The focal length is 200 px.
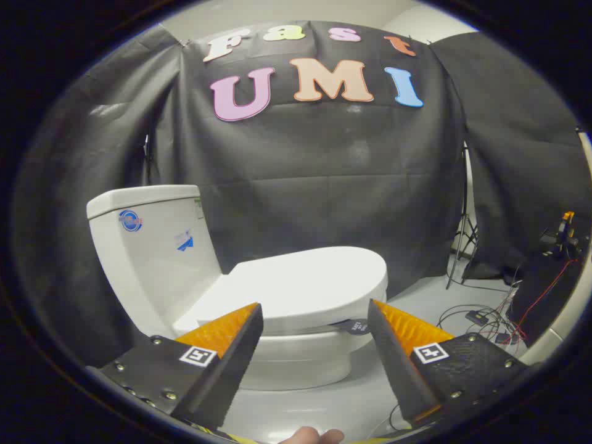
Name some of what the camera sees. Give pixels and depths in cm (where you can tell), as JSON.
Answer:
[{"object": "dark-draped table", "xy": [552, 284]}, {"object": "bowl", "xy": [300, 361]}, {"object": "small dark tag", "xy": [356, 327]}, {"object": "light stand", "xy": [463, 234], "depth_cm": 94.2}, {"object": "toilet lid", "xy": [302, 285]}]

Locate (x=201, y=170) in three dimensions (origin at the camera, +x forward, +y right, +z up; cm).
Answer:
(76.4, -40.2, 24.9)

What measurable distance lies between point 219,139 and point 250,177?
0.790 feet

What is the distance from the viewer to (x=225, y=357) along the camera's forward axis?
2.85 inches

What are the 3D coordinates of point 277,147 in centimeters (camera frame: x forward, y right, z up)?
(74.6, -7.7, 33.5)

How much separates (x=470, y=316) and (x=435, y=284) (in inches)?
15.41

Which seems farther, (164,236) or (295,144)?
(295,144)

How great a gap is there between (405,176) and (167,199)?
0.867m

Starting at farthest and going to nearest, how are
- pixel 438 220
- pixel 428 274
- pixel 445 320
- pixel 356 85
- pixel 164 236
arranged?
pixel 428 274 > pixel 438 220 > pixel 356 85 > pixel 445 320 > pixel 164 236

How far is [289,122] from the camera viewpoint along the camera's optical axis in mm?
725

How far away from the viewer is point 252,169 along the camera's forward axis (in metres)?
0.764

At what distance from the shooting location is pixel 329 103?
2.310 feet

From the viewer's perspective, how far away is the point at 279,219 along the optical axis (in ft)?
2.637

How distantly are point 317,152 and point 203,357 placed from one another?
2.613 feet

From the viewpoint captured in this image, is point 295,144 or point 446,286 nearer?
point 295,144

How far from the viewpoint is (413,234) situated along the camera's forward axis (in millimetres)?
822

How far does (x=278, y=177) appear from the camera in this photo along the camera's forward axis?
77.0 centimetres

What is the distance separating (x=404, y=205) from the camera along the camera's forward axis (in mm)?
783
